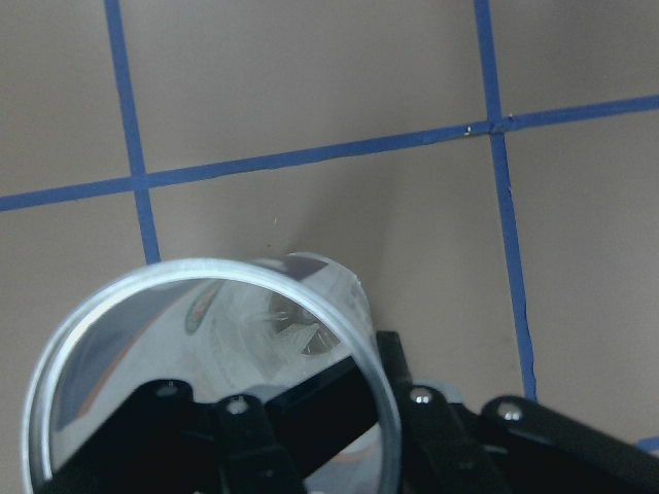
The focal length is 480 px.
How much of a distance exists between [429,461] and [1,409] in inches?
13.58

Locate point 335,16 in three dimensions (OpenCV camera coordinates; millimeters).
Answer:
(-2, -149, 314)

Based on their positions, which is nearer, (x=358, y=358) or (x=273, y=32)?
(x=358, y=358)

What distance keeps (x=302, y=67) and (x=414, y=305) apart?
0.174 metres

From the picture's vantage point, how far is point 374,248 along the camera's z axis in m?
0.321

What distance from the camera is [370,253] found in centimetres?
32.1

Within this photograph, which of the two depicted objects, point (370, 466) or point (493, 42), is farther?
point (493, 42)

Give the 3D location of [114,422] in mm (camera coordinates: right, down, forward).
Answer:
(-48, 38, 103)

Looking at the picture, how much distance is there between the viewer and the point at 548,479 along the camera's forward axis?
101 millimetres

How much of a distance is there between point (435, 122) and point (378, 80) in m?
0.046

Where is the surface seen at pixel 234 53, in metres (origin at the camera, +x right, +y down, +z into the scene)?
(-0.068, -0.126, 0.314)

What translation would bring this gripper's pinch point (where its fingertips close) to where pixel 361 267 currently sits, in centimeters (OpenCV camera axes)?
(0.5, -2.4, 16.2)

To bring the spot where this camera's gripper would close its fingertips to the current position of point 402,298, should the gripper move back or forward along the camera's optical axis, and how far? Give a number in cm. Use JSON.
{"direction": "forward", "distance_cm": 16.4}

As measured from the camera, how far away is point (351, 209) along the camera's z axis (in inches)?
12.59

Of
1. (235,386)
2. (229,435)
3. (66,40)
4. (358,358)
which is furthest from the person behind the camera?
(66,40)

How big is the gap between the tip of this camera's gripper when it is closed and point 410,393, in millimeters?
39

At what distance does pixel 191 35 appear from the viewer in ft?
1.029

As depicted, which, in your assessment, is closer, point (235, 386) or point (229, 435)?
point (229, 435)

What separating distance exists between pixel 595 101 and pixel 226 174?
24.9 centimetres

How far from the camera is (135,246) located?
0.320m

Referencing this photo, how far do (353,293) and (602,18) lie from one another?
24.5 centimetres

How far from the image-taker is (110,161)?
31.7 cm

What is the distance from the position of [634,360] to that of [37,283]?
406 mm

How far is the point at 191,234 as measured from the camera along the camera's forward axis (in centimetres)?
31.9

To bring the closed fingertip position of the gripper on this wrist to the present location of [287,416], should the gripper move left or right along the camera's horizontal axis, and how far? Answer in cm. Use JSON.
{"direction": "left", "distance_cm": 2.3}

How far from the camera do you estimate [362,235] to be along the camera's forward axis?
12.62 inches

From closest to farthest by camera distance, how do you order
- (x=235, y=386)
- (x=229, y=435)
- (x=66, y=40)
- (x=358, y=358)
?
(x=229, y=435)
(x=358, y=358)
(x=235, y=386)
(x=66, y=40)
